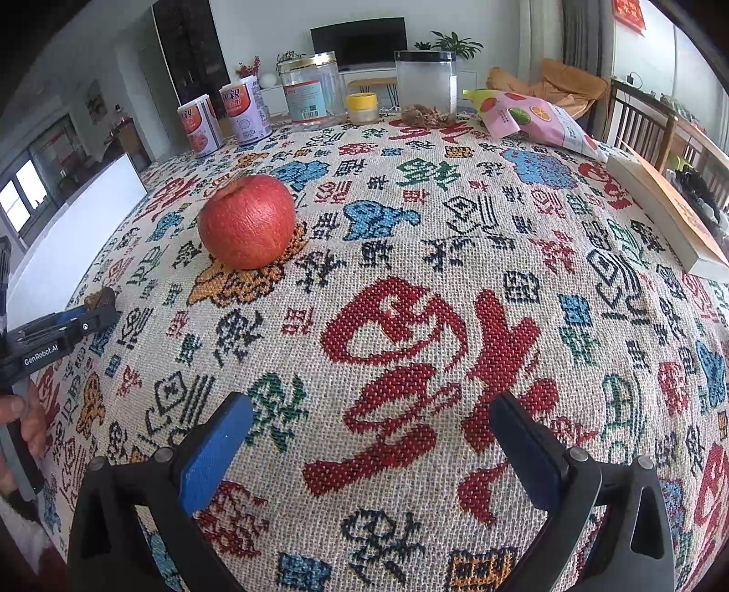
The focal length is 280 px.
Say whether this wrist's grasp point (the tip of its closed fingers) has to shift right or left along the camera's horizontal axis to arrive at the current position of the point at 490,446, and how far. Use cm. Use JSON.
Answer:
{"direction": "right", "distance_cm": 5.1}

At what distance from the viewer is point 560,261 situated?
5.68 inches

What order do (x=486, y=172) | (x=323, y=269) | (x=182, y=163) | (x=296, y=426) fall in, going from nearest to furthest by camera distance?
(x=296, y=426) < (x=323, y=269) < (x=486, y=172) < (x=182, y=163)

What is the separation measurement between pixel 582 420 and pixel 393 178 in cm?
23.0

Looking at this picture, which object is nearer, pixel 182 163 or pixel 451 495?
pixel 451 495

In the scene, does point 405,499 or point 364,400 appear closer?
point 405,499

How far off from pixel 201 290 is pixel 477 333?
18.5 cm

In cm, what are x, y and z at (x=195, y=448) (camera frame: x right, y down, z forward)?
(-5.2, 4.1, 6.6)

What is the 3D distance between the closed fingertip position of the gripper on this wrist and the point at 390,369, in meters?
0.013

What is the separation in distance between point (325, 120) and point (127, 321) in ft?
1.223

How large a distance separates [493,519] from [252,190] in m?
0.212

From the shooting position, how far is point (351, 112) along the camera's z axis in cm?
33.3

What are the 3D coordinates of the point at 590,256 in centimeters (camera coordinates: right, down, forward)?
(14.8, -3.8, 14.1)

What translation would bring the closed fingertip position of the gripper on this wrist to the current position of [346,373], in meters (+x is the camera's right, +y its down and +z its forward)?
(-0.012, -0.008, 0.003)

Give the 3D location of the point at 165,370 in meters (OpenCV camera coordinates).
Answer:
(-0.131, 0.037, 0.144)

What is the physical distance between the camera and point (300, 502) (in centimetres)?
9.8

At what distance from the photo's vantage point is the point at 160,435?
118 mm

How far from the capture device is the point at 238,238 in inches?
5.97

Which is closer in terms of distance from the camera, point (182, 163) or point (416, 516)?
point (416, 516)

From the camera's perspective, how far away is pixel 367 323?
0.147 m

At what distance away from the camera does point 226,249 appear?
6.14 inches

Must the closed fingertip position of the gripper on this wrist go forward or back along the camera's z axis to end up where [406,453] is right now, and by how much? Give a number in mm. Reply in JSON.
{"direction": "back", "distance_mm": 22}

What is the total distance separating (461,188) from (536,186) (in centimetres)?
8.0

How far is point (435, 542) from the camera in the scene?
0.270 ft

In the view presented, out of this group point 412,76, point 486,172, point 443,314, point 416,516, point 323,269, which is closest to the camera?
point 416,516

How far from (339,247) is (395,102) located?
2566 mm

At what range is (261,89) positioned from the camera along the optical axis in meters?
2.003
